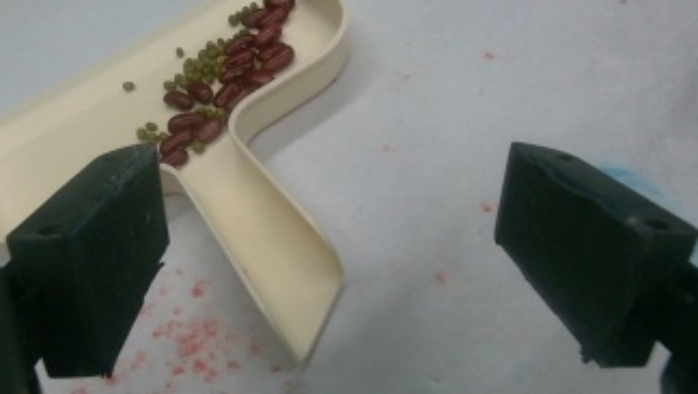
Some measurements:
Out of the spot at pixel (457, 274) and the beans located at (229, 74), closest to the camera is the spot at pixel (457, 274).
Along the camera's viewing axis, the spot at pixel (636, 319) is three inches out.
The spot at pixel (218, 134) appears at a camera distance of seven inches.
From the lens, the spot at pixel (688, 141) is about six inches away.
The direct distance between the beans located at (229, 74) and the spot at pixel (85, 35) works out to four inches.
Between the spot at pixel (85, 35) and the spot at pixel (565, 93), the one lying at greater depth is the spot at pixel (85, 35).
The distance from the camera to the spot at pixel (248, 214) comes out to seven inches.
